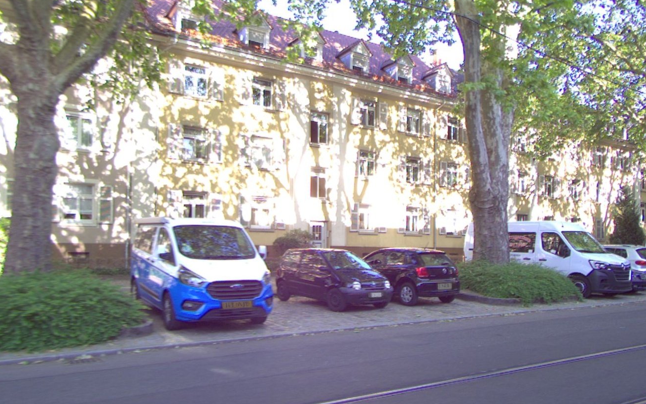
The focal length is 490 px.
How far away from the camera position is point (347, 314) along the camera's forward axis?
10355 mm

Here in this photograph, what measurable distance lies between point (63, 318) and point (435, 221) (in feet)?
86.0

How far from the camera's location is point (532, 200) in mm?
36344

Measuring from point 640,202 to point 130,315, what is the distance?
4915cm

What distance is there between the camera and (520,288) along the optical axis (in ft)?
44.2

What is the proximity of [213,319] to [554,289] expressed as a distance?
10071 millimetres

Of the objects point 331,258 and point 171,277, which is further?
point 331,258

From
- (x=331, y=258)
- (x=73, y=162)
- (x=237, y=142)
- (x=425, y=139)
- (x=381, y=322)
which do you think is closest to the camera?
(x=381, y=322)

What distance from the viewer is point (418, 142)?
30.6 m

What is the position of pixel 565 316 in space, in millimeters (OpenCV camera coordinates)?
(5300, 2405, 10717)

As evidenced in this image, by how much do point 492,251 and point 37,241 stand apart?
12.3 metres

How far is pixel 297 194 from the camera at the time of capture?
83.2 ft

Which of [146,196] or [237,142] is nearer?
[146,196]

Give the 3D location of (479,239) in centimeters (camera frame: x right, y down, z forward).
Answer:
(483, 113, 1524)

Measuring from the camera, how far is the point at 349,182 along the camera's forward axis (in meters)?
27.5

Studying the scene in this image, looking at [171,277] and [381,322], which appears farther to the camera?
[381,322]

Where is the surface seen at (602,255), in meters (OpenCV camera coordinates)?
(8.57, 1.59, 15.24)

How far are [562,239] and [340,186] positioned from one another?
42.9 ft

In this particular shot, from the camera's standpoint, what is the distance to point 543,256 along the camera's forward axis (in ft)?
53.8

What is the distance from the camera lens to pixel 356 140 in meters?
28.0

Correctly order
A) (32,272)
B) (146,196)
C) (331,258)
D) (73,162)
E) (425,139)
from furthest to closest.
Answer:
(425,139), (146,196), (73,162), (331,258), (32,272)

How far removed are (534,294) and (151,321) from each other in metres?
10.4

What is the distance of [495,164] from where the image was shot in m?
15.2
